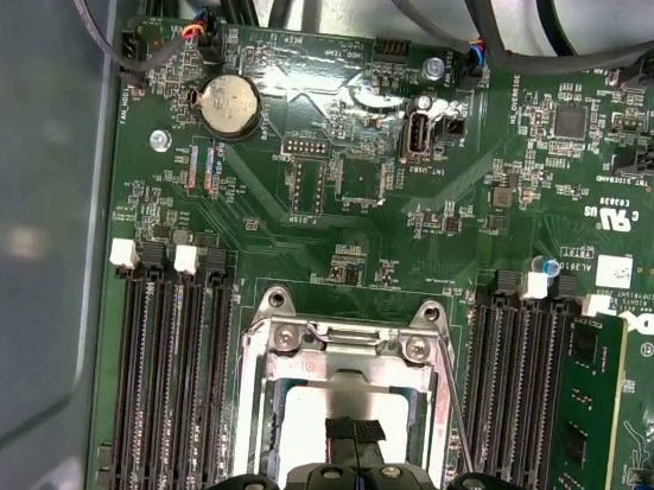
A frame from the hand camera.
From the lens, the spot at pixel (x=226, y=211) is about 168 mm away.
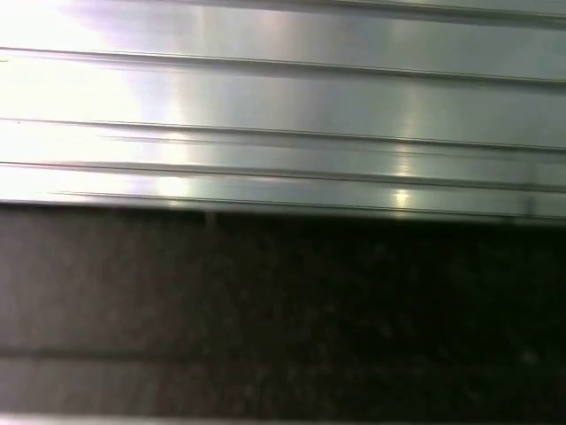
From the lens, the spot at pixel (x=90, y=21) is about 194 mm away.
